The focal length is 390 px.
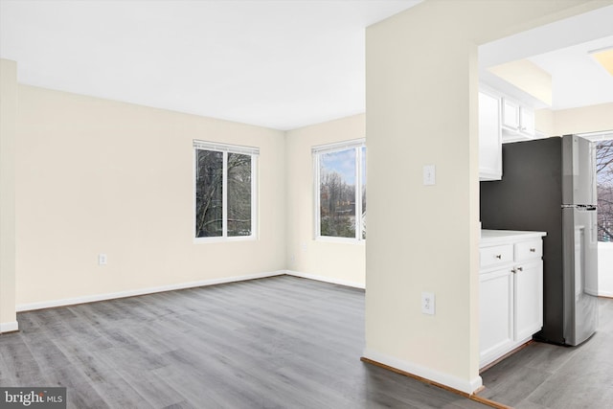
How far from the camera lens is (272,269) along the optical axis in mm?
6418

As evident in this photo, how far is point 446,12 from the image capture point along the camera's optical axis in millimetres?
2340

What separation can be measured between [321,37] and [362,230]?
3.15 metres

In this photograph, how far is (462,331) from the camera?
2.24 meters

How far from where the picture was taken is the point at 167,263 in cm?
518

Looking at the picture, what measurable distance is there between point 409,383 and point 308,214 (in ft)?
13.2

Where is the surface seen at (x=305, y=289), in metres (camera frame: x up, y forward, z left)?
(-1.15, 5.26, 0.02)

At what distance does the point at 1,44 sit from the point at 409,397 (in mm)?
4008

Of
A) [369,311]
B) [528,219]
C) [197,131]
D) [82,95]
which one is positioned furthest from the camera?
[197,131]

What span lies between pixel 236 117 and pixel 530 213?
399 centimetres

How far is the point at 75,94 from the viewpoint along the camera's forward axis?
14.7ft

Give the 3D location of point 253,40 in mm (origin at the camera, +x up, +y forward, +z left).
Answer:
(1299, 3086, 422)

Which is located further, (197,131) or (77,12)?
(197,131)

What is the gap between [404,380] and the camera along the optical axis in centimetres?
240

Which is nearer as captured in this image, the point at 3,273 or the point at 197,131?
the point at 3,273

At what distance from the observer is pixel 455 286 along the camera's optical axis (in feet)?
7.48

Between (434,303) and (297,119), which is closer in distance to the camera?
(434,303)

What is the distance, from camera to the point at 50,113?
4.30 meters

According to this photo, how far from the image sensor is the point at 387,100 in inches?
105

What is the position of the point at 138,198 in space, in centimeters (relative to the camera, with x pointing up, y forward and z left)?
(7, 493, 213)

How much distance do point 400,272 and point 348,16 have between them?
1.77 meters

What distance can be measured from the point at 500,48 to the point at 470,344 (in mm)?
1770

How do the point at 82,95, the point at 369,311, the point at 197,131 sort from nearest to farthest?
the point at 369,311, the point at 82,95, the point at 197,131
